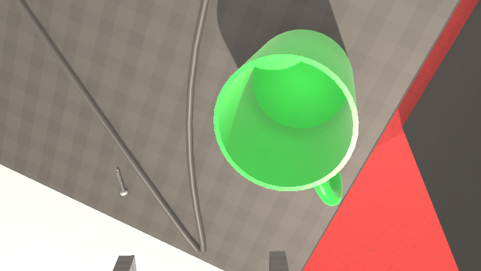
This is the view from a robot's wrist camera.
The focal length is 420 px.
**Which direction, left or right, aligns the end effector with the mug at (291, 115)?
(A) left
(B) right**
B

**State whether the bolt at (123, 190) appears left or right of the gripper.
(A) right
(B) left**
B

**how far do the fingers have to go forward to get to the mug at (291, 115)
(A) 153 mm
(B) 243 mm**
B

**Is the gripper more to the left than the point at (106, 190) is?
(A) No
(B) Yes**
A

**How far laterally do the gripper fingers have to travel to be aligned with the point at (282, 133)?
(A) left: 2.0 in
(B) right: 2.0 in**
B

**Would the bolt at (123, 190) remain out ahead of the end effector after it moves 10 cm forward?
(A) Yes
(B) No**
A

